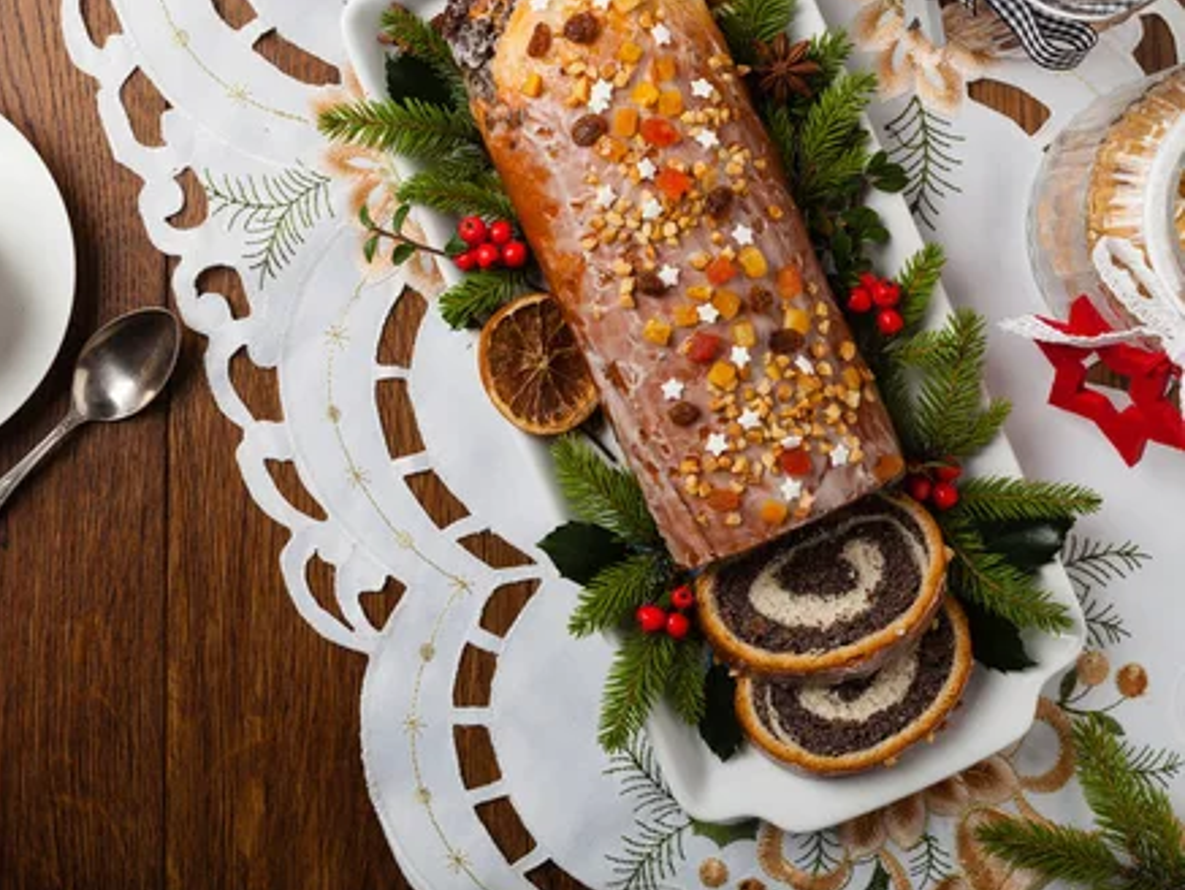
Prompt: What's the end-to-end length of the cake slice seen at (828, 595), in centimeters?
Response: Approximately 8.7 centimeters.

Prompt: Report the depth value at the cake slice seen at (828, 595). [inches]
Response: Approximately 29.1 inches.

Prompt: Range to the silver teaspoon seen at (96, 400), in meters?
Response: Approximately 0.770 meters.

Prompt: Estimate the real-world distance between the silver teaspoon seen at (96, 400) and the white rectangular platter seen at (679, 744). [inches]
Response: Approximately 9.4 inches.

